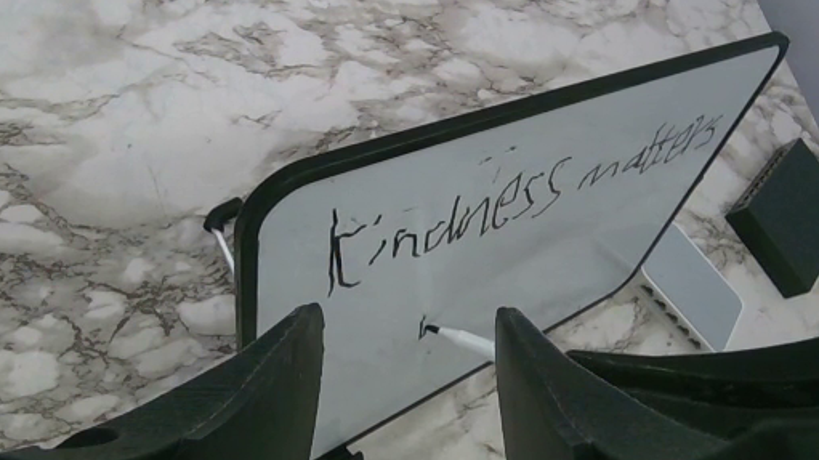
The distance from the gripper fingertips to the whiteboard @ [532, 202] is what in centimeters? Roughly is fine. 13cm.
